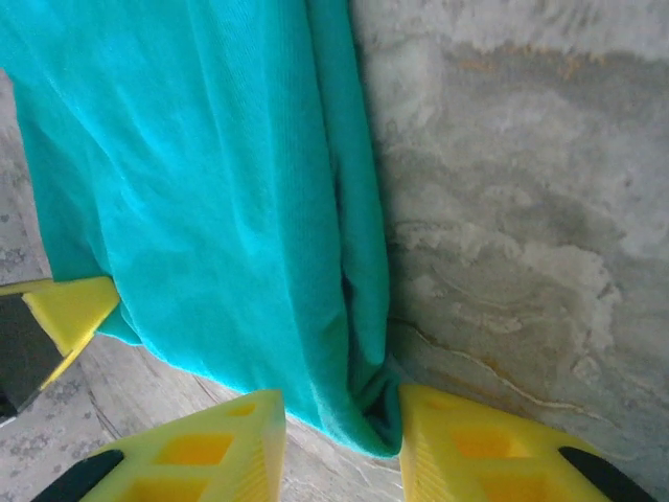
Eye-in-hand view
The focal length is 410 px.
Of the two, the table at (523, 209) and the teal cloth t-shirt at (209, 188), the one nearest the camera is the table.
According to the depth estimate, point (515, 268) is seven centimetres from the camera.
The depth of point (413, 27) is seven centimetres.
